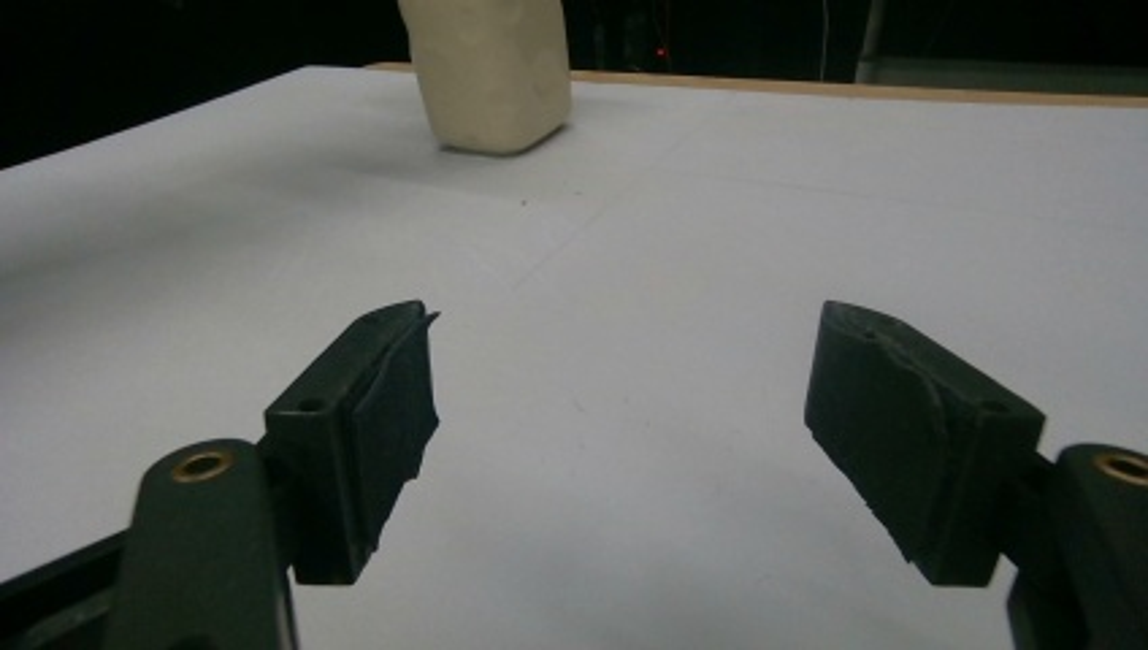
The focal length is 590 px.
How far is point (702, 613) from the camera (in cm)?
13.7
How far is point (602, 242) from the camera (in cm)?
27.5
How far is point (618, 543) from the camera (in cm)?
15.4
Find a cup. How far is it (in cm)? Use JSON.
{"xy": [491, 69], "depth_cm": 33.9}
